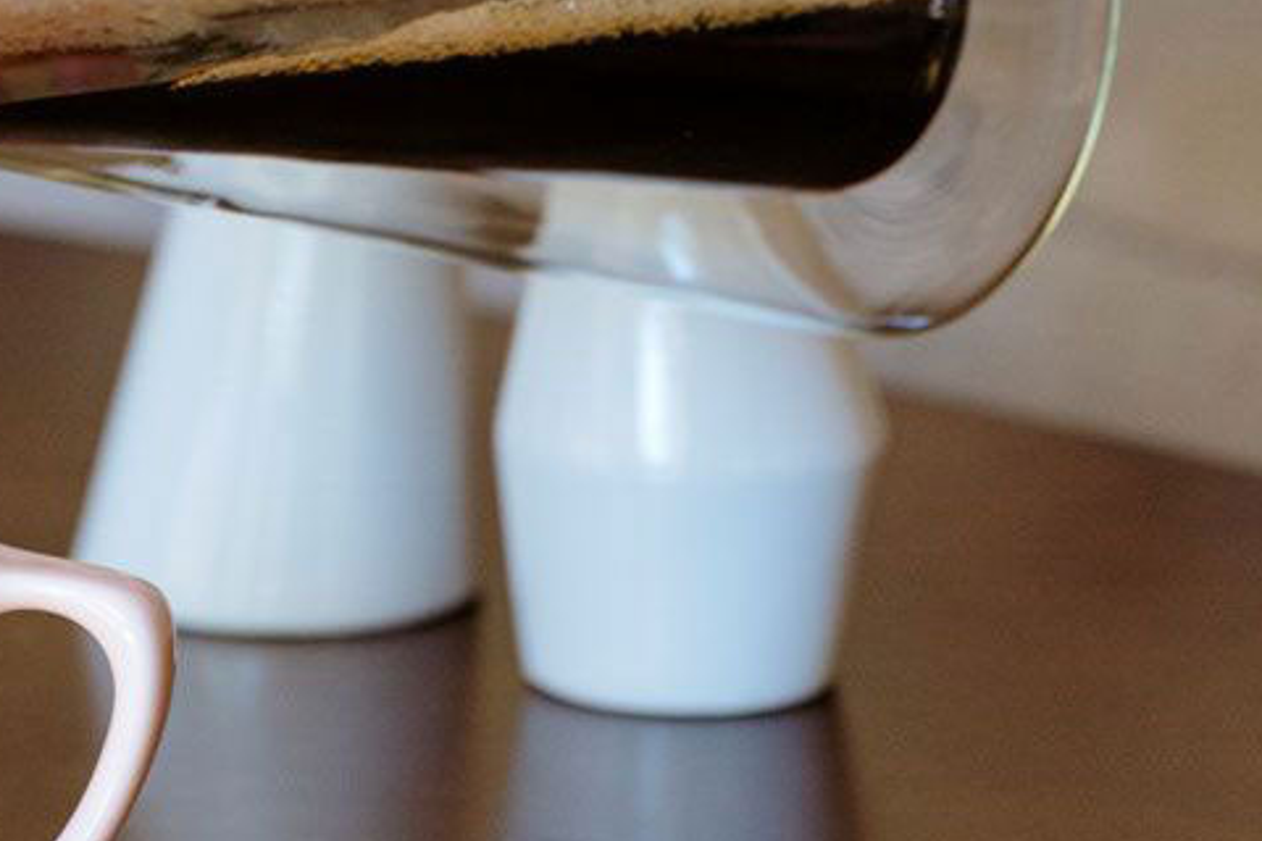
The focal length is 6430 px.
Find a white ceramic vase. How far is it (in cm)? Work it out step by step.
Location: (682, 490)
Endpoints: (648, 201), (703, 710)
Apparent size = √((703 - 648)² + (710 - 201)²) = 512 px
Physical size ≈ 8.9 cm
Distance = focal length · physical size / apparent size = 6430 · 8.9 / 512 = 111.8 cm
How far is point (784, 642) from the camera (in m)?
1.110
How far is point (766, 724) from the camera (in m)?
1.110
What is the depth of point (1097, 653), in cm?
114.7
